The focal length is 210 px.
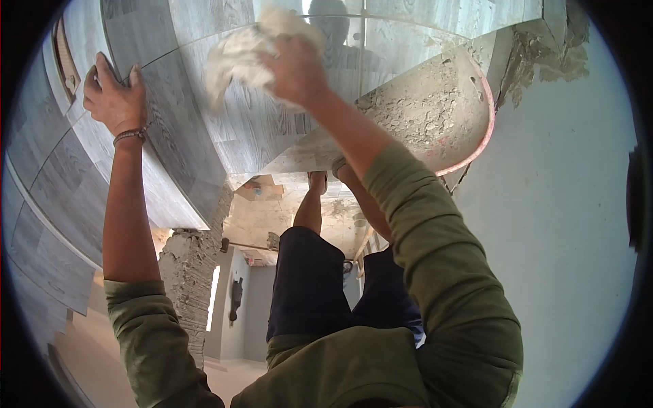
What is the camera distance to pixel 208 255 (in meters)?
0.483

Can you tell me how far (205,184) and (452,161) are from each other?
0.755m

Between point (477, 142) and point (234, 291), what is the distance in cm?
462.2

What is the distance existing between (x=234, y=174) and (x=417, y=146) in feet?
2.044

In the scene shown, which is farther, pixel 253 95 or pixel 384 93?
pixel 384 93

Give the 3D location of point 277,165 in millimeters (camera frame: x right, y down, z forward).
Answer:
(-188, -138, 835)

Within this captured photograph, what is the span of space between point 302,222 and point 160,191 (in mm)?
521

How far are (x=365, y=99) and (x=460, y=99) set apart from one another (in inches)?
12.99

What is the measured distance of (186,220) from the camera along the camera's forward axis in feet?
1.414

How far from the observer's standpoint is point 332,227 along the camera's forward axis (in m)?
3.793

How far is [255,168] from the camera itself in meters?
0.576

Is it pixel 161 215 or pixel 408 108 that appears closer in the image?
pixel 161 215

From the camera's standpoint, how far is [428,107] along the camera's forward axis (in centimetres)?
57.5

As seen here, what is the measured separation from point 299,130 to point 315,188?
1.632 ft

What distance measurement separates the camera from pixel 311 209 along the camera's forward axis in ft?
2.781

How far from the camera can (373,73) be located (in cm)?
36.5

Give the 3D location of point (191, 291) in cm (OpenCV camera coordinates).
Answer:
(-30.8, 21.4, 38.4)

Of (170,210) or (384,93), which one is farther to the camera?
(384,93)

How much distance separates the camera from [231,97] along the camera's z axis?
397 millimetres

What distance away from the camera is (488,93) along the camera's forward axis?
0.406 meters

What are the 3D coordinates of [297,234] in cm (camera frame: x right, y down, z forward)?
(-8.2, 11.1, 65.2)
